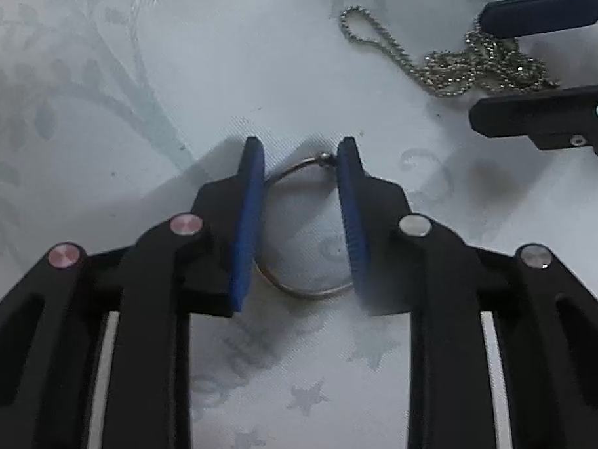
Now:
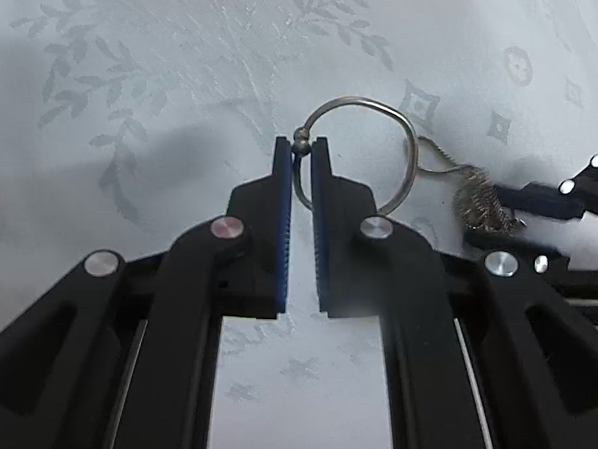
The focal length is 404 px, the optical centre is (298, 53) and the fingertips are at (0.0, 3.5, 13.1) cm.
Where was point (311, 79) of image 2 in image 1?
[189, 14]
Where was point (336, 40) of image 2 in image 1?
out of view
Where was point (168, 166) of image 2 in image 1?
[50, 207]
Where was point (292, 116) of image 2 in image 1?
[176, 75]
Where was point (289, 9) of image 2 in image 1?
out of view
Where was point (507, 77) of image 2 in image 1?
out of view
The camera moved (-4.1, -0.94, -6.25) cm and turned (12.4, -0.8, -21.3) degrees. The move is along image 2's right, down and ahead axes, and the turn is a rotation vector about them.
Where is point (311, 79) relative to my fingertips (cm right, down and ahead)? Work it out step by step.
In image 1: (189, 14)
Lens distortion: small
With the camera's turn undone = (189, 14) rotated by (-12.4, 0.8, 21.3) degrees = (201, 64)
Parallax in x = 201 - 311 = -110 px
Pixels from centre = 201 - 298 = -97 px
Depth = (focal length · move right - pixels from centre · move ahead) / parallax = (404 · (-4.1) - (-97) · (-6.25)) / (-110) = (-1656.4 - 606.25) / (-110) = -2262.65 / (-110) = 20.6 cm
Right of the camera = (x - centre x) · depth / focal length = (311 - 298) · 20.6 / 404 = 0.7 cm
Down from the camera = (y - centre y) · depth / focal length = (79 - 53) · 20.6 / 404 = 1.3 cm
From the fingertips = (right, down, depth) - fingertips = (0.7, 1.3, 20.6) - (0.0, 3.5, 13.1) = (0.7, -2.2, 7.5) cm
Is that point where the fingertips would close? no
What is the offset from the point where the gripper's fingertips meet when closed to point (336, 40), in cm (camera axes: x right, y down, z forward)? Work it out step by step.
In image 1: out of view, so can't triangulate
Estimated depth ≈ 22.2 cm
Right of the camera = (x - centre x) · depth / focal length = (336 - 298) · 22.2 / 404 = 2.1 cm
Down from the camera = (y - centre y) · depth / focal length = (40 - 53) · 22.2 / 404 = -0.7 cm
From the fingertips = (right, down, depth) - fingertips = (2.1, -0.7, 22.2) - (0.0, 3.5, 13.1) = (2.1, -4.2, 9.1) cm
Is that point where the fingertips would close? no
